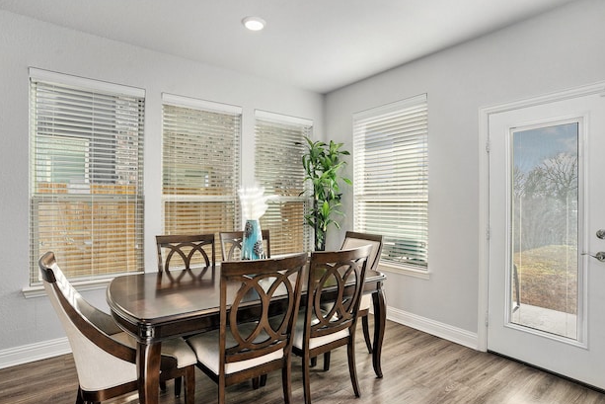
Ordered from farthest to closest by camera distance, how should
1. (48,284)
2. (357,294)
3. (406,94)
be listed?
1. (406,94)
2. (357,294)
3. (48,284)

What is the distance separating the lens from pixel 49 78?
2.93 meters

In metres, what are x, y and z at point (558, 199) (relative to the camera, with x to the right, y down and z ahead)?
(1.94, -0.02, 2.65)

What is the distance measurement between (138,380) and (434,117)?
10.7ft

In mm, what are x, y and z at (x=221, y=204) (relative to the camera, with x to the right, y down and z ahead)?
(-923, 33, 3982)

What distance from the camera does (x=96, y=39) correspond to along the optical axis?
3133mm

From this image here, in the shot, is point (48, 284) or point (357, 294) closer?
point (48, 284)

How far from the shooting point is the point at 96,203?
10.5 ft

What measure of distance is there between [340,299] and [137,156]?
2458mm

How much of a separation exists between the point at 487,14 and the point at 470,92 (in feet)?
2.19

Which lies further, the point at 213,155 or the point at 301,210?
the point at 301,210

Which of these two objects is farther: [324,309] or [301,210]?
[301,210]

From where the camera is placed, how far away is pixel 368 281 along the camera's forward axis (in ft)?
8.07

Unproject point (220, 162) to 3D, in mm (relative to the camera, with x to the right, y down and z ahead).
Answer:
(-930, -449, 3961)

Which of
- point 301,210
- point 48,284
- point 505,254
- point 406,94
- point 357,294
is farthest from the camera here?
point 301,210

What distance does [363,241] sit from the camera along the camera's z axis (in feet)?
10.7

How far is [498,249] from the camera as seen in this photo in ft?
9.83

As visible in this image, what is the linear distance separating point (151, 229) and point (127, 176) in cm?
56

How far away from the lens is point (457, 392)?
2.41 m

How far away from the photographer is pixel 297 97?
4.57 m

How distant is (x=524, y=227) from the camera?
9.32 feet

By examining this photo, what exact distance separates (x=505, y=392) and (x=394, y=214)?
1.98 meters

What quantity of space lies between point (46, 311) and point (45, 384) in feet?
2.23
